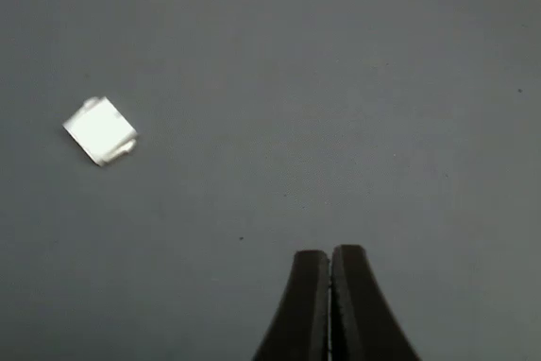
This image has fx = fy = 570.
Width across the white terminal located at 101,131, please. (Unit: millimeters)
31 millimeters.
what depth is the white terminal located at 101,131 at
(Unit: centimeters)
28.1 centimeters.
